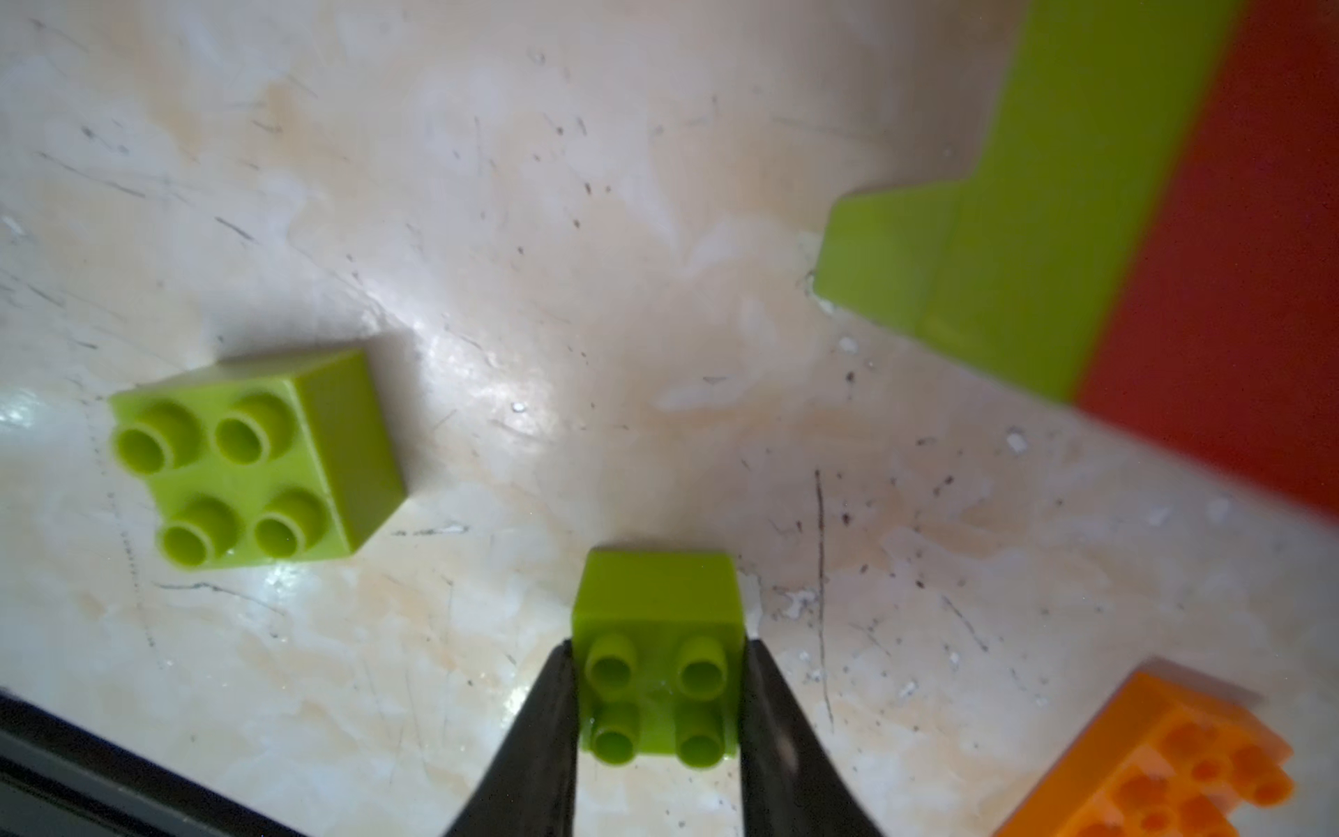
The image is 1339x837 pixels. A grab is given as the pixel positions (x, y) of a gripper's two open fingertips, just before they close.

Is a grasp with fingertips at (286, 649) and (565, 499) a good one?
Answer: No

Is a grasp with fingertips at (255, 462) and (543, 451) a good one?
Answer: No

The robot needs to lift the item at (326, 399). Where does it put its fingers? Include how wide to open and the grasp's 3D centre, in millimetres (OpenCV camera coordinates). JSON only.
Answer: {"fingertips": [[225, 217], [367, 616]], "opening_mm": 77, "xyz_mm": [-67, 7, 91]}

